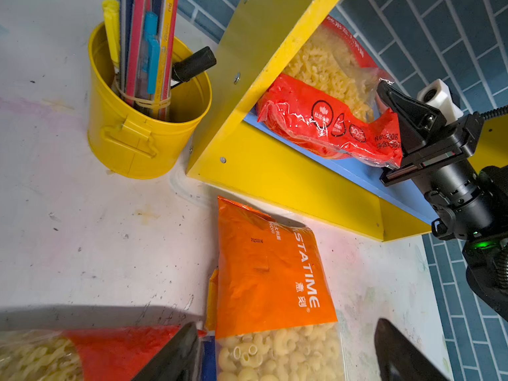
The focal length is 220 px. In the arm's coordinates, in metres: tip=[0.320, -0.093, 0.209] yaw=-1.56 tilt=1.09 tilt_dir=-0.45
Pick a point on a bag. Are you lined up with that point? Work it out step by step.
Bag: at (277, 319)
Spot straight below the gripper: (155, 323)
Offset right in the picture: about 0.099 m
Offset up in the picture: about 0.003 m
Picture right, in the arm's axes = (cos(yaw), sin(yaw)) = (cos(-1.56), sin(-1.56)) = (0.011, -1.000)
Picture up, in the arm's axes = (-sin(yaw), cos(yaw)) = (1.000, 0.011)
Move = offset right * picture right + offset up * picture up = 0.099 * (0.011, -1.000) + 0.003 * (1.000, 0.011) = (0.004, -0.099) m
New position = tip + move = (0.320, -0.093) + (0.004, -0.099) = (0.324, -0.192) m
Length of the move = sqrt(0.004^2 + (-0.099)^2) = 0.099 m
Lined up (within 0.02 m)? 0.099 >= 0.02, so no
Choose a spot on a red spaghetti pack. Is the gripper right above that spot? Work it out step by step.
Red spaghetti pack: at (316, 105)
Spot straight below the gripper: (155, 323)
Offset right in the picture: about 0.043 m
Offset up in the picture: about 0.157 m
Picture right, in the arm's axes = (cos(yaw), sin(yaw)) = (cos(-1.56), sin(-1.56)) = (0.011, -1.000)
Picture up, in the arm's axes = (-sin(yaw), cos(yaw)) = (1.000, 0.011)
Move = offset right * picture right + offset up * picture up = 0.043 * (0.011, -1.000) + 0.157 * (1.000, 0.011) = (0.157, -0.041) m
New position = tip + move = (0.320, -0.093) + (0.157, -0.041) = (0.477, -0.134) m
Length of the move = sqrt(0.157^2 + (-0.041)^2) = 0.162 m
Lined up (within 0.02 m)? 0.162 >= 0.02, so no
